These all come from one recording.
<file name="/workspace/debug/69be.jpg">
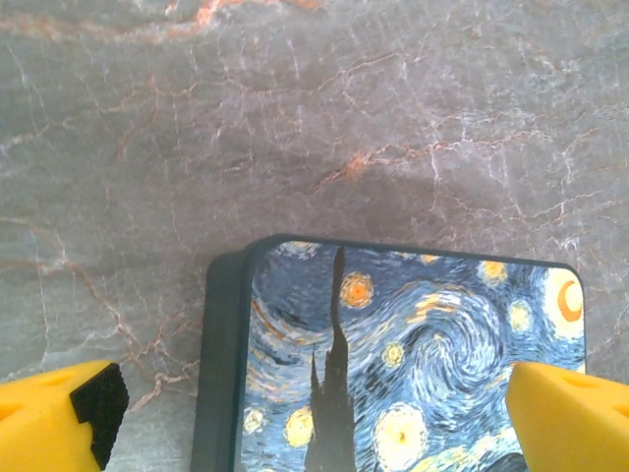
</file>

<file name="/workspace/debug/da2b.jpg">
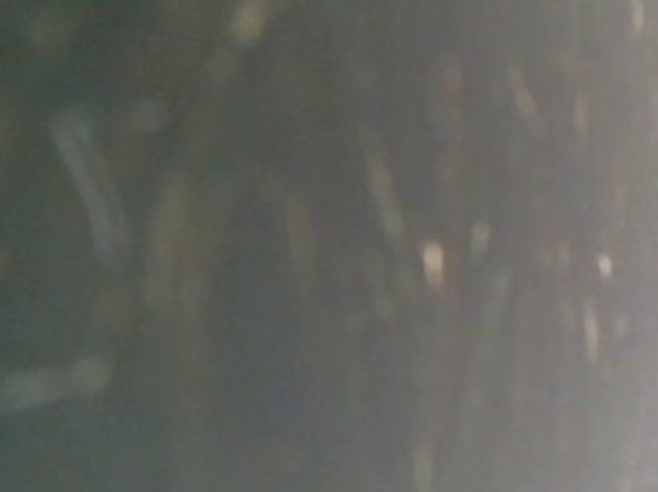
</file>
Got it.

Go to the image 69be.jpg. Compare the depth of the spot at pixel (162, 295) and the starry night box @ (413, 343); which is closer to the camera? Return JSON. {"answer": "starry night box @ (413, 343)"}
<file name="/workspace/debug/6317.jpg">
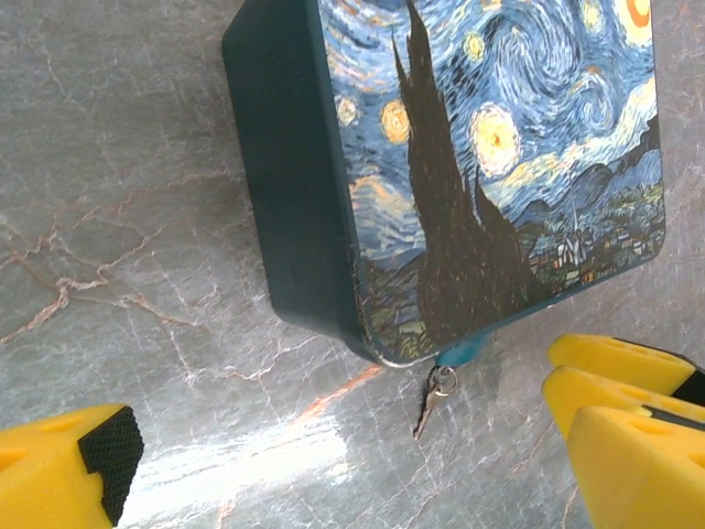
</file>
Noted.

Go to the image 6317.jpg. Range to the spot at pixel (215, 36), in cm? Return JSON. {"answer_cm": 16.5}
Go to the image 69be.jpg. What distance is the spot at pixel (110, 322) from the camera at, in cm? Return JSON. {"answer_cm": 16.6}
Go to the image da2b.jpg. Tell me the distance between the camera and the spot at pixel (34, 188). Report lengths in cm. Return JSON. {"answer_cm": 3.4}
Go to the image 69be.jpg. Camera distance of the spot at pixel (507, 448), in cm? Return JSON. {"answer_cm": 15.8}
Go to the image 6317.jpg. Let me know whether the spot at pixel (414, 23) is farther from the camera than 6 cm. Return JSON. {"answer": true}
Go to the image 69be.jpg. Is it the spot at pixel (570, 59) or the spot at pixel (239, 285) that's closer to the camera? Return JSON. {"answer": "spot at pixel (239, 285)"}
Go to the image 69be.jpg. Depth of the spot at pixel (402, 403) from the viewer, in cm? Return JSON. {"answer_cm": 13.7}
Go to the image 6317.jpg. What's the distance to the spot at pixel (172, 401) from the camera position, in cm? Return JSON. {"answer_cm": 16.0}
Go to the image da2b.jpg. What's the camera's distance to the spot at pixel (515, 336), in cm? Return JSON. {"answer_cm": 5.2}
